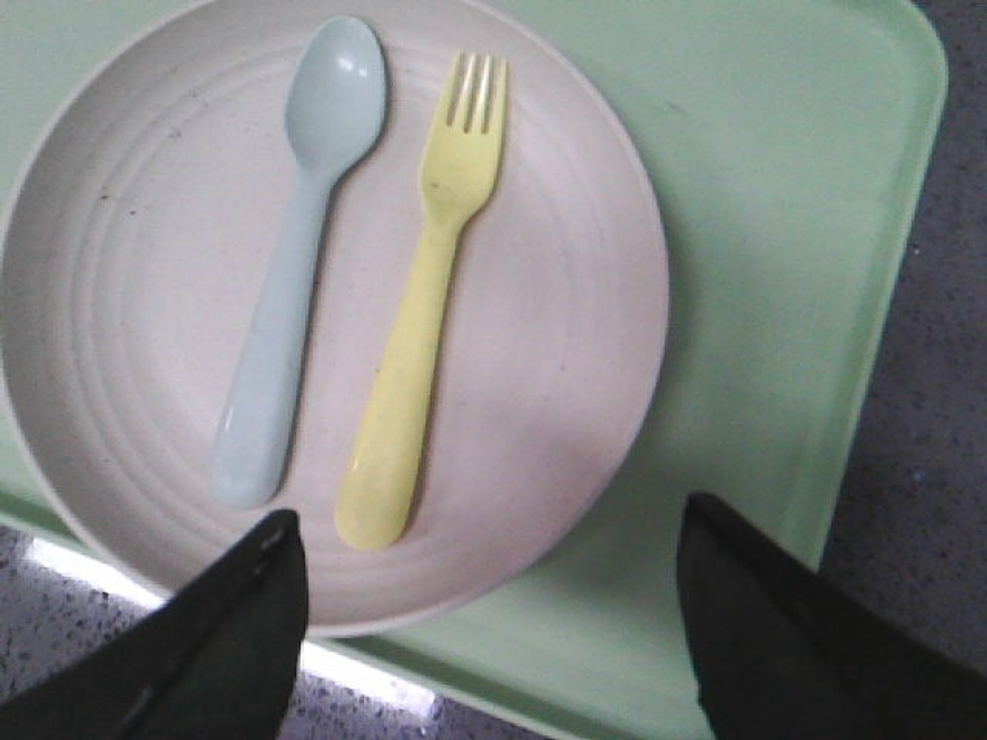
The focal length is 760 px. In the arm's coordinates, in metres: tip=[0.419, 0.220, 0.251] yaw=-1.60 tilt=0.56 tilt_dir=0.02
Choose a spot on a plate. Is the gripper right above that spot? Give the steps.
Plate: pixel (540, 355)
Spot straight below the gripper: (517, 536)
Offset right in the image ≈ 0.008 m
Offset up in the image ≈ 0.058 m
Image right, in the arm's axes = (cos(yaw), sin(yaw)) = (cos(-1.60), sin(-1.60)) = (-0.029, -1.000)
Image up, in the arm's axes = (-sin(yaw), cos(yaw)) = (1.000, -0.029)
Move = offset right × image right + offset up × image up = 0.008 × (-0.029, -1.000) + 0.058 × (1.000, -0.029) = (0.058, -0.010) m
New position = tip + move = (0.419, 0.220) + (0.058, -0.010) = (0.477, 0.210) m
Length of the move = √(0.058² + (-0.010)²) = 0.059 m
Lined up (within 0.02 m)? 0.059 ≥ 0.02, so no
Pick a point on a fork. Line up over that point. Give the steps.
Fork: pixel (424, 330)
Spot straight below the gripper: (517, 536)
Offset right in the image ≈ -0.029 m
Offset up in the image ≈ 0.065 m
Image right, in the arm's axes = (cos(yaw), sin(yaw)) = (cos(-1.60), sin(-1.60)) = (-0.029, -1.000)
Image up, in the arm's axes = (-sin(yaw), cos(yaw)) = (1.000, -0.029)
Move = offset right × image right + offset up × image up = -0.029 × (-0.029, -1.000) + 0.065 × (1.000, -0.029) = (0.066, 0.027) m
New position = tip + move = (0.419, 0.220) + (0.066, 0.027) = (0.485, 0.247) m
Length of the move = √(0.066² + 0.027²) = 0.071 m
Lined up to begin with (within 0.02 m)? 0.071 ≥ 0.02, so no
